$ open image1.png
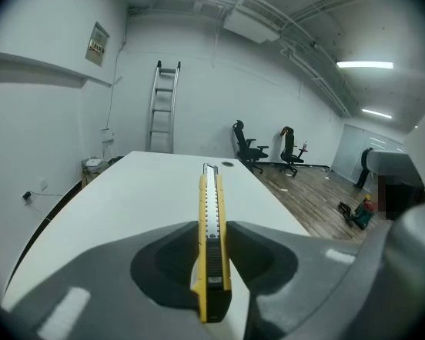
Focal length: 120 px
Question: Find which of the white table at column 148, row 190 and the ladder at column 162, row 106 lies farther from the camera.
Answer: The ladder.

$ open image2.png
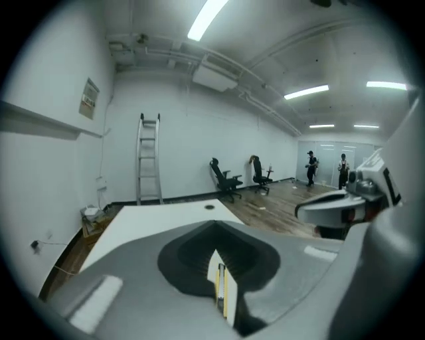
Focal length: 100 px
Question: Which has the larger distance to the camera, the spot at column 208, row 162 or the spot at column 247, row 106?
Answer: The spot at column 247, row 106.

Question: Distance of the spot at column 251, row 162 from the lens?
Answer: Approx. 3.07 metres.

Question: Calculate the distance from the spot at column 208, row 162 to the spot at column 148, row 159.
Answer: Approx. 1.39 metres.

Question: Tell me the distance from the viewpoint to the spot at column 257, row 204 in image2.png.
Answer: Approx. 2.23 metres.

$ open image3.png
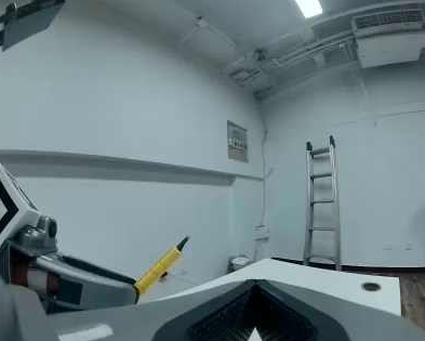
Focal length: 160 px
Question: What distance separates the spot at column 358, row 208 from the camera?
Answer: Approx. 1.48 metres.

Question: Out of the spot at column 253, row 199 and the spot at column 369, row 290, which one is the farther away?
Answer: The spot at column 253, row 199.

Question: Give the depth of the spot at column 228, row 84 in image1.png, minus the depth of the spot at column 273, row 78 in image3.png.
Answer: -0.61 metres.

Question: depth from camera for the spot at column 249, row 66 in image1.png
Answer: Approx. 1.90 metres.

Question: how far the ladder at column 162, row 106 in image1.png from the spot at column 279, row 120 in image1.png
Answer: Approx. 2.77 metres.

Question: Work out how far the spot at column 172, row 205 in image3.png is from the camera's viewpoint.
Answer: Approx. 1.76 metres.

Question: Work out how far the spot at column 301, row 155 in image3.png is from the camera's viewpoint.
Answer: Approx. 2.24 metres.

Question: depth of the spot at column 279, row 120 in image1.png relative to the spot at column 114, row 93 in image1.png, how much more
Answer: Approx. 1.20 metres.

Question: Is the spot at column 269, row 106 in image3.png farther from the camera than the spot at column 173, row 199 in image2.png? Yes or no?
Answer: Yes.

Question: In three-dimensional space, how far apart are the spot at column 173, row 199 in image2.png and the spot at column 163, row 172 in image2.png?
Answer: Approx. 0.68 metres.

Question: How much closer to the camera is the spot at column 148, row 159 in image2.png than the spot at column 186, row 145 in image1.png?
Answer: 0.42 metres.

